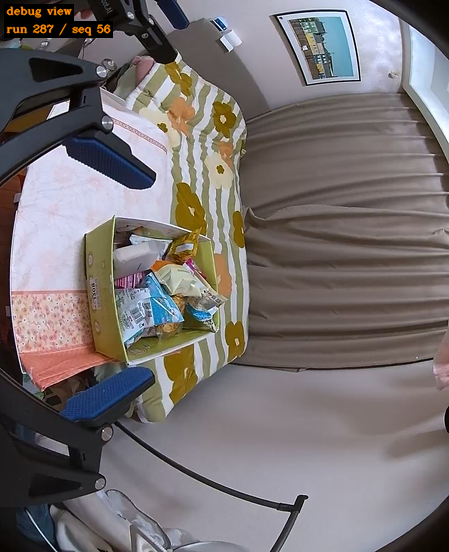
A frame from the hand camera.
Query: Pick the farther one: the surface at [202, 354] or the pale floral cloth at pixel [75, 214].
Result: the surface at [202, 354]
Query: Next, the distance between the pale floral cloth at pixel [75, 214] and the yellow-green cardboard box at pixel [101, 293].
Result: 189 mm
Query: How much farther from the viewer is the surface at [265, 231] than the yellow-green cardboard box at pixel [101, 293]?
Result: 1247 mm
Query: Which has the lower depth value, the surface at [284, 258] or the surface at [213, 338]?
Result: the surface at [213, 338]
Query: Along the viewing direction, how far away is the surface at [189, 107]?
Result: 935 mm
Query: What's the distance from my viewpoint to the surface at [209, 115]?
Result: 1115 mm
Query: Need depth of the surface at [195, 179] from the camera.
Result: 1073 mm
